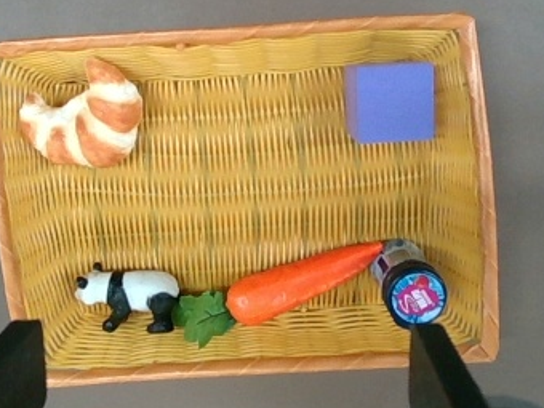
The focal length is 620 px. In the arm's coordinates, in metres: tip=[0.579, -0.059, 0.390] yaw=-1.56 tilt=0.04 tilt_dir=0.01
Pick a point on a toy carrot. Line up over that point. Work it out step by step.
Toy carrot: pixel (269, 293)
Going straight down, the gripper lands at: (255, 174)
Error right in the image ≈ 0.011 m
Error up in the image ≈ -0.100 m
Image right, in the arm's axes = (cos(yaw), sin(yaw)) = (cos(-1.56), sin(-1.56)) = (0.011, -1.000)
Image up, in the arm's axes = (-sin(yaw), cos(yaw)) = (1.000, 0.011)
Move = error right × image right + error up × image up = 0.011 × (0.011, -1.000) + (-0.100) × (1.000, 0.011) = (-0.100, -0.012) m
Target = tip + move = (0.579, -0.059) + (-0.100, -0.012) = (0.479, -0.071) m
Length of the move = √((-0.100)² + (-0.012)²) = 0.101 m
Lined up already (within 0.02 m)? 0.101 ≥ 0.02, so no
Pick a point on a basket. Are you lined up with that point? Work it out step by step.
Basket: pixel (245, 178)
Going straight down, the gripper lands at: (255, 174)
Error right in the image ≈ -0.008 m
Error up in the image ≈ -0.004 m
Image right, in the arm's axes = (cos(yaw), sin(yaw)) = (cos(-1.56), sin(-1.56)) = (0.011, -1.000)
Image up, in the arm's axes = (-sin(yaw), cos(yaw)) = (1.000, 0.011)
Move = error right × image right + error up × image up = -0.008 × (0.011, -1.000) + (-0.004) × (1.000, 0.011) = (-0.004, 0.008) m
Target = tip + move = (0.579, -0.059) + (-0.004, 0.008) = (0.575, -0.051) m
Length of the move = √((-0.004)² + 0.008²) = 0.009 m
Lined up (within 0.02 m)? 0.009 < 0.02, so yes
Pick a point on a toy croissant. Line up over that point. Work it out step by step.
Toy croissant: pixel (88, 133)
Going straight down, the gripper lands at: (255, 174)
Error right in the image ≈ -0.133 m
Error up in the image ≈ 0.042 m
Image right, in the arm's axes = (cos(yaw), sin(yaw)) = (cos(-1.56), sin(-1.56)) = (0.011, -1.000)
Image up, in the arm's axes = (-sin(yaw), cos(yaw)) = (1.000, 0.011)
Move = error right × image right + error up × image up = -0.133 × (0.011, -1.000) + 0.042 × (1.000, 0.011) = (0.041, 0.133) m
Target = tip + move = (0.579, -0.059) + (0.041, 0.133) = (0.620, 0.074) m
Length of the move = √(0.041² + 0.133²) = 0.139 m
Lined up already (within 0.02 m)? 0.139 ≥ 0.02, so no
